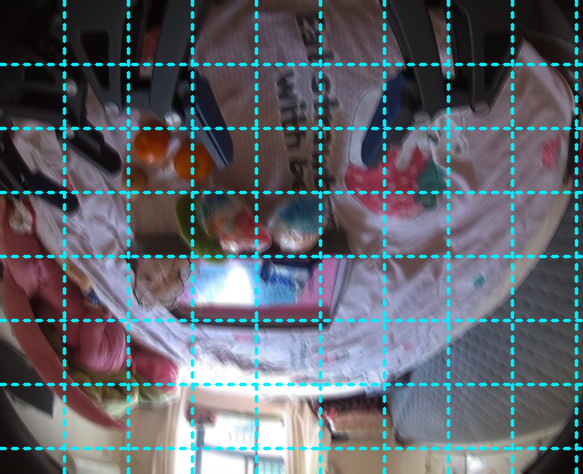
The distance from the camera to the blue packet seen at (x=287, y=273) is 10.7 inches.
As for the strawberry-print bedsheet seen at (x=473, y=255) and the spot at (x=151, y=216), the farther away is the strawberry-print bedsheet seen at (x=473, y=255).
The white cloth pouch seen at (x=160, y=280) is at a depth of 10.1 inches.
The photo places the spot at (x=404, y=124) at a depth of 3.0 inches.
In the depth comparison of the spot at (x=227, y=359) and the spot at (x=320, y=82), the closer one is the spot at (x=320, y=82).
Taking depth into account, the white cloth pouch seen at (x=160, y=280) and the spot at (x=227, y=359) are 20.6 inches apart.
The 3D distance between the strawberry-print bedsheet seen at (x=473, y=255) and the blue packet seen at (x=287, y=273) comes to 12.0 inches.
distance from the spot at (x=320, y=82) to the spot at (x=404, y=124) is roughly 4.4 inches
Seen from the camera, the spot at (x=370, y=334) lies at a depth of 18.4 inches.
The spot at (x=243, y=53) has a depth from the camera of 5.6 inches.
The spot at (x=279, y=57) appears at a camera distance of 5.8 inches.
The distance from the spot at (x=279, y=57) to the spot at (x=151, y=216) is 9.1 inches.
